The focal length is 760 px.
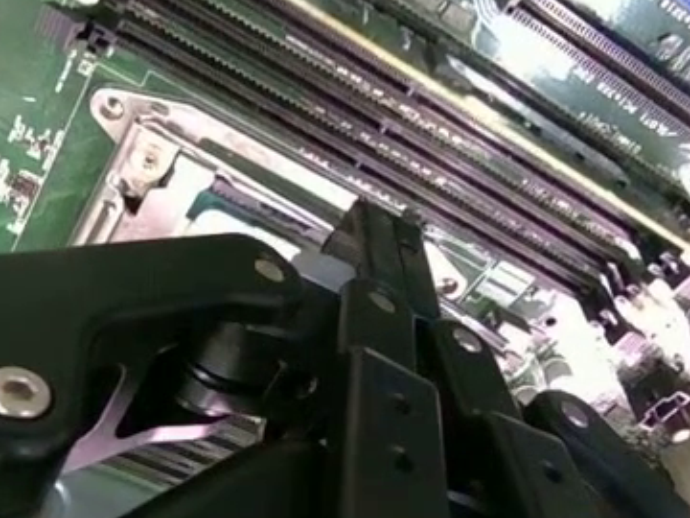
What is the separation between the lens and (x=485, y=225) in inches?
7.29

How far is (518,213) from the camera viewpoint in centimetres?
18.4

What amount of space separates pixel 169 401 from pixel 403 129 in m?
0.09

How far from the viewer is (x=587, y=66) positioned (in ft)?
0.52

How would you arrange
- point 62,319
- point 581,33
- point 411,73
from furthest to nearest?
point 581,33 → point 411,73 → point 62,319

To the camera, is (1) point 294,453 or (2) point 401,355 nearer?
(1) point 294,453

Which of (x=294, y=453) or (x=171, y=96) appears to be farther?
(x=171, y=96)

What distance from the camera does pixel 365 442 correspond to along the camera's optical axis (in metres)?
0.08

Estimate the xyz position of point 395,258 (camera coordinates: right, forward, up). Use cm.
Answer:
(0.9, 14.1, 0.0)

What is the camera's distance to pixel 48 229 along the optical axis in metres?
0.19

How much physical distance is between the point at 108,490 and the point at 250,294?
16.1 cm

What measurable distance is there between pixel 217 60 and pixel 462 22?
0.172 feet

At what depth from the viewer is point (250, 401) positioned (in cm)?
11.0

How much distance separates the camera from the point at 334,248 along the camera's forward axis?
5.98 inches

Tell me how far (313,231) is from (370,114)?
0.03 m

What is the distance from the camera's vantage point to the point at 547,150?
14.6 centimetres

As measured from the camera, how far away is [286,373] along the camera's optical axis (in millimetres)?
110

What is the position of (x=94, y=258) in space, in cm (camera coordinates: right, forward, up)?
(-3.2, 9.5, 0.0)

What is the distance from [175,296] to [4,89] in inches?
3.88

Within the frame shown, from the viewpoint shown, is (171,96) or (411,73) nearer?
(411,73)

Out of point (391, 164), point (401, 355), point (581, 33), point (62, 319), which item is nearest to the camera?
point (62, 319)

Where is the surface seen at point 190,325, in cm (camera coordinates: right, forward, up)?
(-2.1, 10.0, -0.9)

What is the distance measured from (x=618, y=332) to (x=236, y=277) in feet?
0.38
